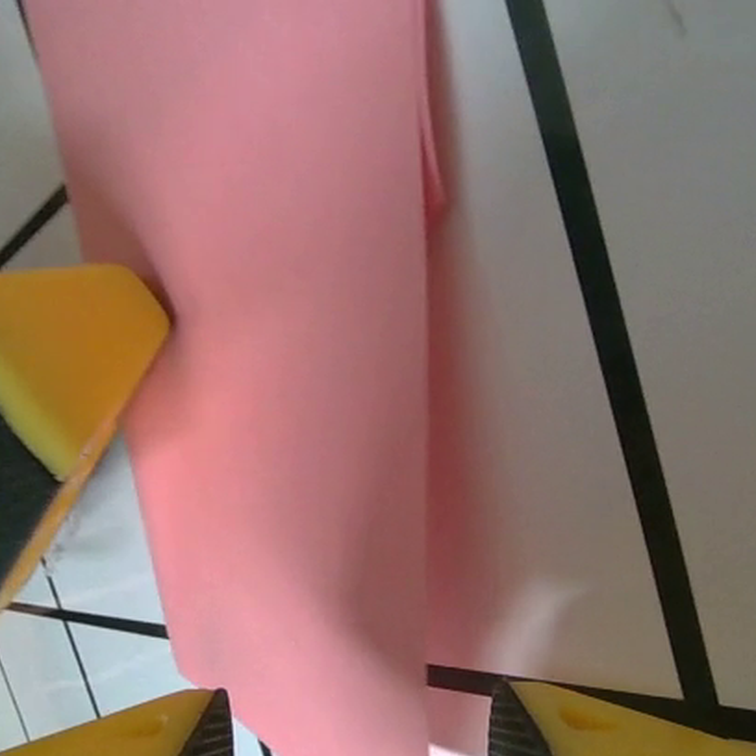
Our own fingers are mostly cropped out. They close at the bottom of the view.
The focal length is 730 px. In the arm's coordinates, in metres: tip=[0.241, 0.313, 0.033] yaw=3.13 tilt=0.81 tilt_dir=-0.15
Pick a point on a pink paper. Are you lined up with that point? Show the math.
Pink paper: at (245, 139)
Spot straight below the gripper: (463, 652)
Offset right in the picture ≈ -0.041 m
Offset up in the picture ≈ 0.071 m
Picture right, in the arm's axes = (cos(yaw), sin(yaw)) = (cos(3.13), sin(3.13)) = (-1.000, 0.012)
Picture up, in the arm's axes = (-sin(yaw), cos(yaw)) = (-0.012, -1.000)
Move = offset right · picture right + offset up · picture up = -0.041 · (-1.000, 0.012) + 0.071 · (-0.012, -1.000) = (0.040, -0.071) m
Target = tip + move = (0.241, 0.313) + (0.040, -0.071) = (0.281, 0.242) m
Length of the move = √(0.040² + (-0.071)²) = 0.081 m
Lined up (within 0.02 m)? 0.081 ≥ 0.02, so no
